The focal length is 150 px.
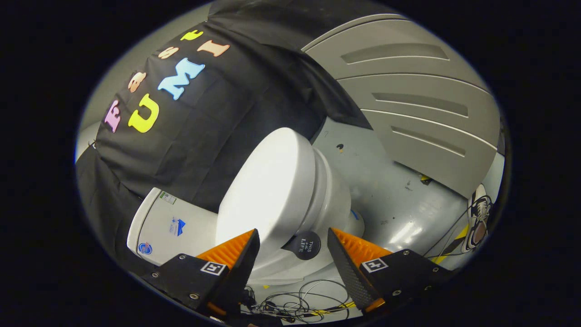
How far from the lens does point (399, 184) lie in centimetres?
45.5

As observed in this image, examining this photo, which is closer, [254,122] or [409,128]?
[409,128]

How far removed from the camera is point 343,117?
92.0 cm

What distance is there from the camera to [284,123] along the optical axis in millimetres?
1007

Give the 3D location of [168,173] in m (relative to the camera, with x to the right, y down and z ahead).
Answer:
(-0.941, 0.035, 0.804)

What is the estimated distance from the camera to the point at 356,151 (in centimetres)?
70.5

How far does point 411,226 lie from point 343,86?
0.521m

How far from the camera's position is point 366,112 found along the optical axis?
35.0 cm

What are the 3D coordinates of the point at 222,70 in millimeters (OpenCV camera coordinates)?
(-528, -826, 741)

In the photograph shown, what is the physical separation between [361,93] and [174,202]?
69.1cm

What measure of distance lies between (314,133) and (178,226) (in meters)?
1.070

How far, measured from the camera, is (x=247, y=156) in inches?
38.77

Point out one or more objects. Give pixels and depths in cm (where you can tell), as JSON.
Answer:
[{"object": "grey ribbed panel", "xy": [408, 104], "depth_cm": 19.8}, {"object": "dark round sticker", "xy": [305, 245]}, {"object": "shoe", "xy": [479, 218]}, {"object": "floor", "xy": [391, 195], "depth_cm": 45.9}, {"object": "tank", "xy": [166, 225]}]

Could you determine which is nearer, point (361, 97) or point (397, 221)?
point (361, 97)

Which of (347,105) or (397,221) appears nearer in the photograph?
(397,221)

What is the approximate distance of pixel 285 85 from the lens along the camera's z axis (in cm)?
92.3

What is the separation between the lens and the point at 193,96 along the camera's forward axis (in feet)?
2.425

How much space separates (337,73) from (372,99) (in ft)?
0.350
